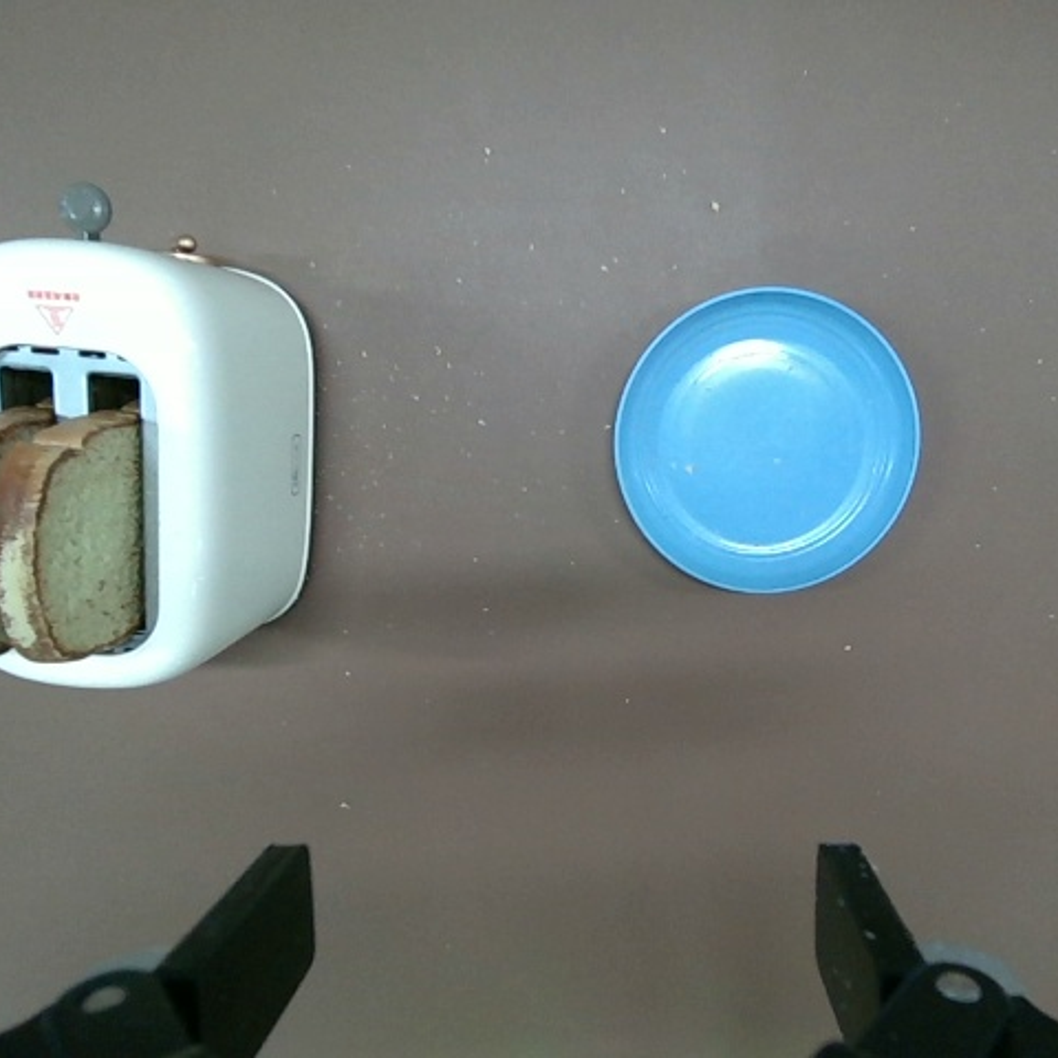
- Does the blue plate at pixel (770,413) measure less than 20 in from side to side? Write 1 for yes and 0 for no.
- 1
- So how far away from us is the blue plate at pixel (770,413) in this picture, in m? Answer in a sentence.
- The range from the camera to the blue plate at pixel (770,413) is 0.564 m.
